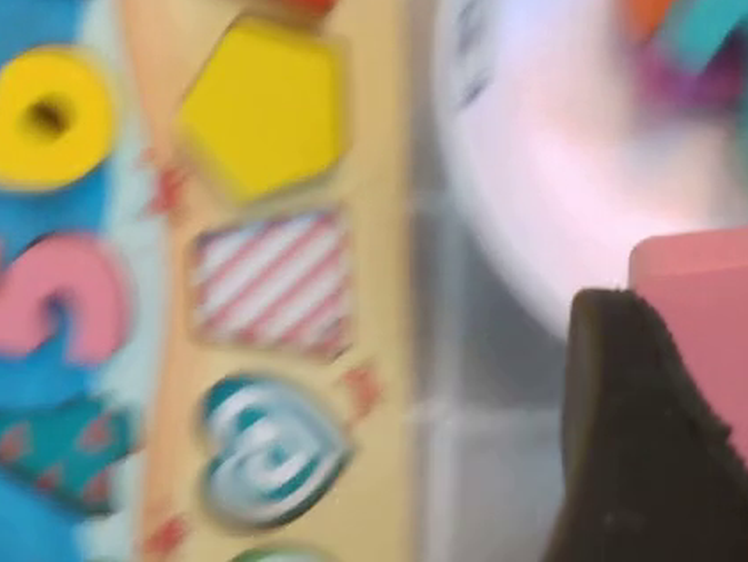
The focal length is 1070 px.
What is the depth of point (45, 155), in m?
0.227
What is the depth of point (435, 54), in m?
0.229
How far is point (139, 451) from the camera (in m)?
0.247
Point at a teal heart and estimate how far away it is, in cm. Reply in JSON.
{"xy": [282, 451], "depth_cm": 24.6}
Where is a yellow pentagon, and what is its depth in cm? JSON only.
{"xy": [263, 109], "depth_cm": 22.4}
